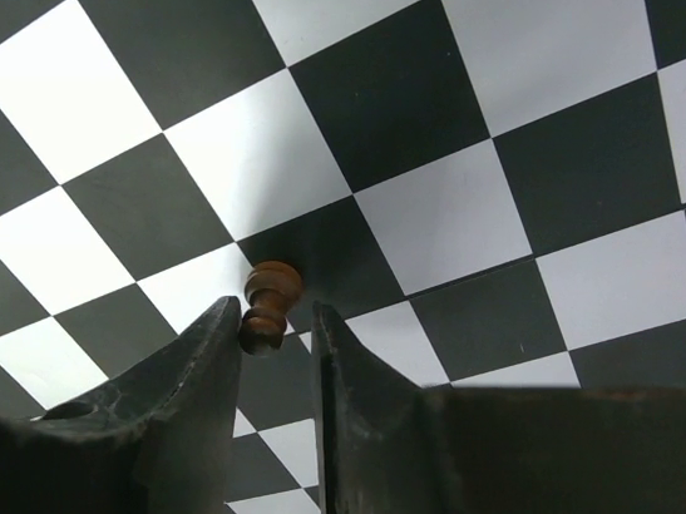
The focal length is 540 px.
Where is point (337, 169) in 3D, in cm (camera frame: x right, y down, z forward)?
(-0.1, -2.2, 13.5)

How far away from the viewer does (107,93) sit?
0.125 meters

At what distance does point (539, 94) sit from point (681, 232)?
5.3 centimetres

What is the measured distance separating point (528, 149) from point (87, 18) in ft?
0.349

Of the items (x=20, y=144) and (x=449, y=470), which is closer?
(x=449, y=470)

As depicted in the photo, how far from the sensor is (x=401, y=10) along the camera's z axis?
0.373 feet

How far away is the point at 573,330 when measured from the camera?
16.0 cm

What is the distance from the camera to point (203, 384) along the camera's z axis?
3.71 inches

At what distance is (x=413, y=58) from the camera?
11.9 centimetres

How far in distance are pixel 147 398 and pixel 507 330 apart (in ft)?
0.368

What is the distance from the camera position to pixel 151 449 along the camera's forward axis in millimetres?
62

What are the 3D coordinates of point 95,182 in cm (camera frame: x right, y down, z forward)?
(-6.6, -2.0, 13.9)

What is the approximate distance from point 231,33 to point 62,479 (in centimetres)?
10.0

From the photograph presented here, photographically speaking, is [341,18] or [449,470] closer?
[449,470]

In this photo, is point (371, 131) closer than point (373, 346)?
Yes

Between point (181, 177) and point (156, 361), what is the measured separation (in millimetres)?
58

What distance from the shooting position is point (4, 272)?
6.21 inches

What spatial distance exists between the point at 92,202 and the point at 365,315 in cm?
8.4

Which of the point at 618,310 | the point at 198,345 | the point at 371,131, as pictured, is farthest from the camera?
the point at 618,310

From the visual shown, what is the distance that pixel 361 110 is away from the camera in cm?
12.6

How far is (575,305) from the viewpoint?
0.155m

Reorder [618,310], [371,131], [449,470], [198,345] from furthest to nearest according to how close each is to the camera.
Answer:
1. [618,310]
2. [371,131]
3. [198,345]
4. [449,470]

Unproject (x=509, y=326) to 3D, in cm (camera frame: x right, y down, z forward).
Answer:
(4.8, 2.0, 16.0)
